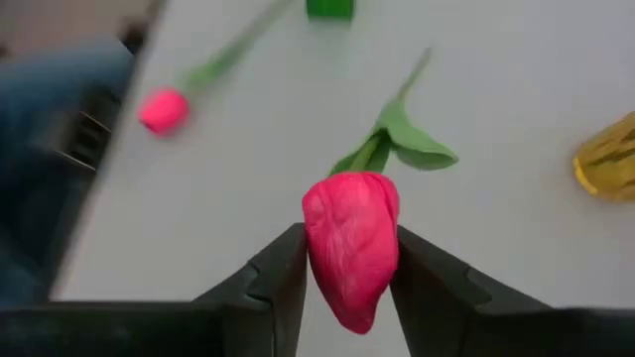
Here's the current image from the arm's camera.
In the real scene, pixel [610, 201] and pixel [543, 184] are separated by 53mm, point to point.
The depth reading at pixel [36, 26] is 1565mm.
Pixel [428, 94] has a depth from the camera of 313mm.
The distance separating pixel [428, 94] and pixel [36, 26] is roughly 2061mm.
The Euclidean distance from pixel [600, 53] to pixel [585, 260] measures 210mm.
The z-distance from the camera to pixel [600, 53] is 315mm.
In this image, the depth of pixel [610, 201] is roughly 268mm.
